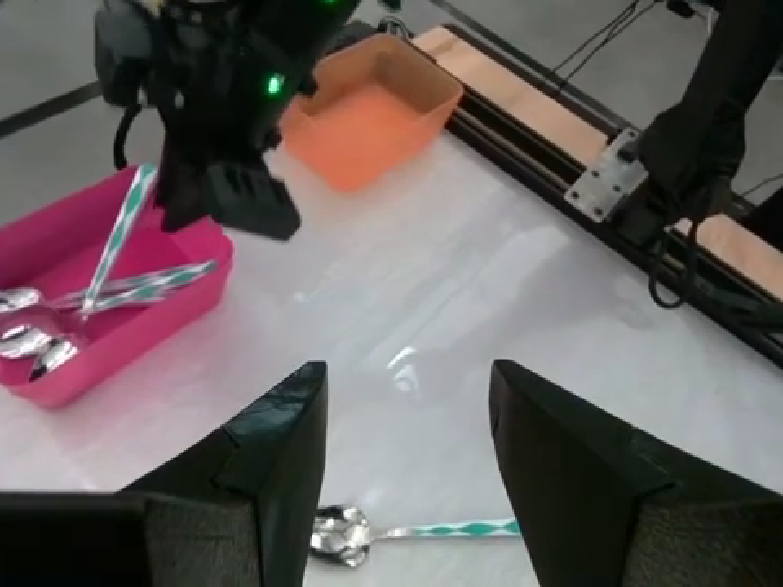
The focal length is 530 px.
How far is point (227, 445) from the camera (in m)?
0.070
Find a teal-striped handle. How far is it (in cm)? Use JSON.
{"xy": [139, 193], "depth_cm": 42.8}
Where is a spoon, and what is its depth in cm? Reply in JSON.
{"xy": [345, 535], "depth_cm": 38.1}
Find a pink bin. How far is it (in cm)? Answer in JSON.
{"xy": [41, 253], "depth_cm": 42.3}
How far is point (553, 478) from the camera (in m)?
0.077
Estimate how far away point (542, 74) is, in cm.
232.8
